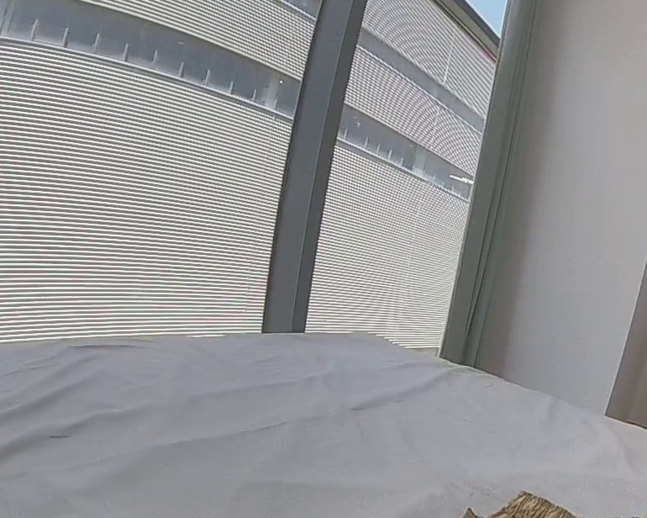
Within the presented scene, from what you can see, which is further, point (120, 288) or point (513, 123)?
point (513, 123)

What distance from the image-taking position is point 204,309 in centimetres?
147.6

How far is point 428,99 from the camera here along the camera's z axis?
2.011m

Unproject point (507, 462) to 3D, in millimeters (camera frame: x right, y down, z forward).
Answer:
(284, 304, 582)

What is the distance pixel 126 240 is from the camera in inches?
50.19

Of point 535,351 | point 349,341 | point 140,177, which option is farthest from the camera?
point 535,351

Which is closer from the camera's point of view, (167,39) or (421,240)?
(167,39)

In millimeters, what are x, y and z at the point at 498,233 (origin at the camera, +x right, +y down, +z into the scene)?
(880, -164, 2175)

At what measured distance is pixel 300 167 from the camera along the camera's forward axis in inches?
64.28

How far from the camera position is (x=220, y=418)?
0.640 metres

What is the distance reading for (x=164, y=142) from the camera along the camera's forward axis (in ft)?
4.392

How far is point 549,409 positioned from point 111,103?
1440 millimetres

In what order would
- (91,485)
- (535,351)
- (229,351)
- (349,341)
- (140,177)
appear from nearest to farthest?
1. (91,485)
2. (229,351)
3. (140,177)
4. (349,341)
5. (535,351)

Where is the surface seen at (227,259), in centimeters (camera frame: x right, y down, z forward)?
(-32.7, -0.6, 153.6)

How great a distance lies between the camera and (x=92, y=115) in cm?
118.0

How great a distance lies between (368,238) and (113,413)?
1370 millimetres

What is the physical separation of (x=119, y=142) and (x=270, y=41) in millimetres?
644

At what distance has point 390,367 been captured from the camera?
118.8 centimetres

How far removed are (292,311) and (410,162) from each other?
34.21 inches

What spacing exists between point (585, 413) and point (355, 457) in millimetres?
802

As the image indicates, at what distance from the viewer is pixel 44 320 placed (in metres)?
1.107

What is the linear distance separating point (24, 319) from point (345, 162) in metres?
1.191

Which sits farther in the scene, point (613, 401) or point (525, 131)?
point (525, 131)
